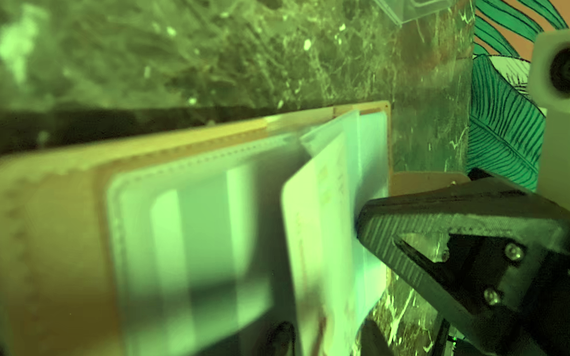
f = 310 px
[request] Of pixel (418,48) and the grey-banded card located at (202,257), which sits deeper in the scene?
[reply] pixel (418,48)
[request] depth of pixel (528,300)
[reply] 12.3 centimeters
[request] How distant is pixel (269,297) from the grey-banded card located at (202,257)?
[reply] 2.9 centimeters
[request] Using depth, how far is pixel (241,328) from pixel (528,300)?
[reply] 12.2 centimeters
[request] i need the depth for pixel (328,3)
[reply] 11.7 centimeters
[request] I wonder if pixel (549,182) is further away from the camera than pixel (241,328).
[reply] yes
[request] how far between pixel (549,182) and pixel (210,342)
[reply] 16.9 centimeters
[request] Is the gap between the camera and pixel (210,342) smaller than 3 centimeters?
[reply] no
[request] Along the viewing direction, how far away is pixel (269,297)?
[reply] 9.0 centimeters
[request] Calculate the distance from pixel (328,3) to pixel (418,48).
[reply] 13.6 centimeters
